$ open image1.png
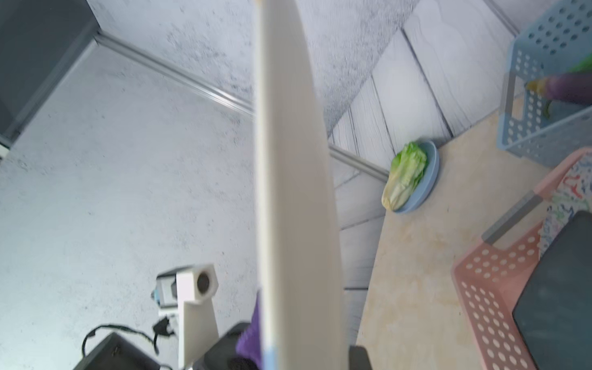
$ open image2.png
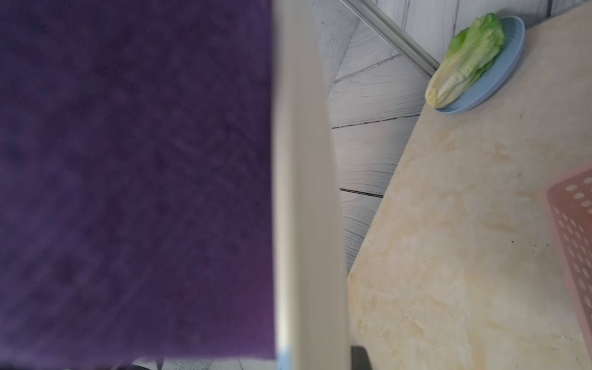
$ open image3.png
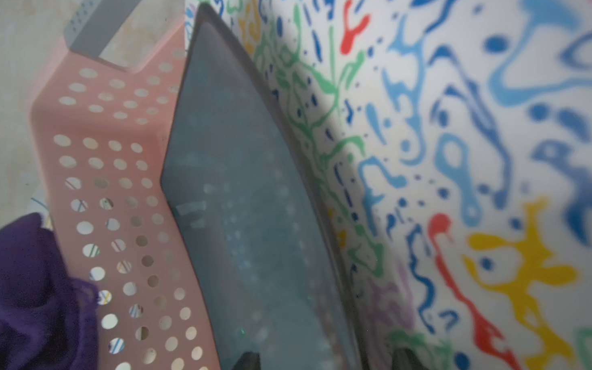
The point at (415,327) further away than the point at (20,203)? Nope.
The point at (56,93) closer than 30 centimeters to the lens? Yep.
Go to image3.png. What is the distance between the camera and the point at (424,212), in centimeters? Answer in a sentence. From where the picture was taken, the point at (424,212) is about 6.7 centimeters away.
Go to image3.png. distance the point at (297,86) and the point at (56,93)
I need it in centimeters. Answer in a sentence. The point at (56,93) lies at a distance from the point at (297,86) of about 17.1 centimeters.
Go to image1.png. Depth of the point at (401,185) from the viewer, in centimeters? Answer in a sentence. Measured from the camera, the point at (401,185) is 66.4 centimeters away.
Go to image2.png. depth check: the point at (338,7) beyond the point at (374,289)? Yep.
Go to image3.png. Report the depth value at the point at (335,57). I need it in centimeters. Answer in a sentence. The camera's distance to the point at (335,57) comes out to 7.7 centimeters.
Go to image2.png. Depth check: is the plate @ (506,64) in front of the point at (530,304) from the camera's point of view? Nope.
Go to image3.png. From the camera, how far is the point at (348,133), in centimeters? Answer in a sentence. The camera sees the point at (348,133) at a depth of 8.0 centimeters.
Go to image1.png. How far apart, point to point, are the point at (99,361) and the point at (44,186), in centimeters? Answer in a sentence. Measured in 3D, the distance from the point at (99,361) to the point at (44,186) is 54.4 centimeters.
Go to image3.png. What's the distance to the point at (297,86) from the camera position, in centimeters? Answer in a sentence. The estimated depth of the point at (297,86) from the camera is 9.4 centimeters.
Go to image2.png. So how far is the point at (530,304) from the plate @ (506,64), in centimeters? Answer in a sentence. Taking depth into account, the point at (530,304) and the plate @ (506,64) are 38.0 centimeters apart.
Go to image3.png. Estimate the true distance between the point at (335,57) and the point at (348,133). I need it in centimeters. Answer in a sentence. The distance from the point at (335,57) to the point at (348,133) is 2.0 centimeters.
